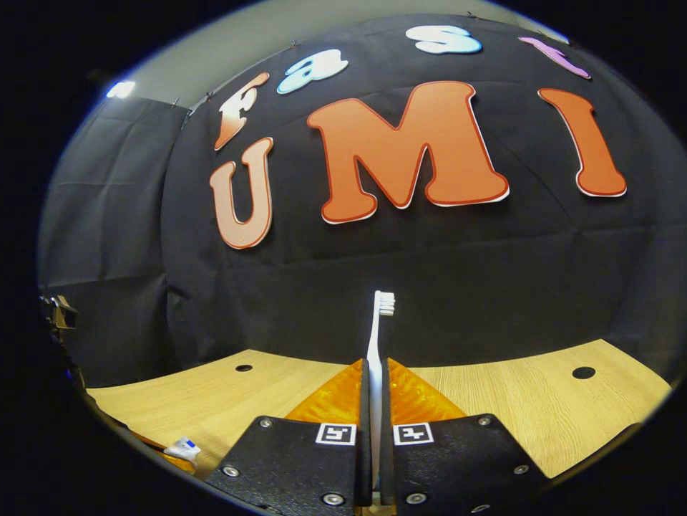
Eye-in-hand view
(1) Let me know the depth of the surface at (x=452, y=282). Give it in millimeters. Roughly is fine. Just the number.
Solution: 394
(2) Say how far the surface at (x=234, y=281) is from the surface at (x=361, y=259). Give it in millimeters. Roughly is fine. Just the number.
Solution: 425
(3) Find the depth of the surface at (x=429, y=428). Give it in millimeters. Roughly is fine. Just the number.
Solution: 60
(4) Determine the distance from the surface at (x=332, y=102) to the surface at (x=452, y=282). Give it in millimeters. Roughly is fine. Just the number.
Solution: 513
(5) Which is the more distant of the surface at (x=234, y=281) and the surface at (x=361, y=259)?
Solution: surface at (x=234, y=281)
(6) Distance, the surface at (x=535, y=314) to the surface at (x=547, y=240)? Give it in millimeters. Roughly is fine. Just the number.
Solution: 161
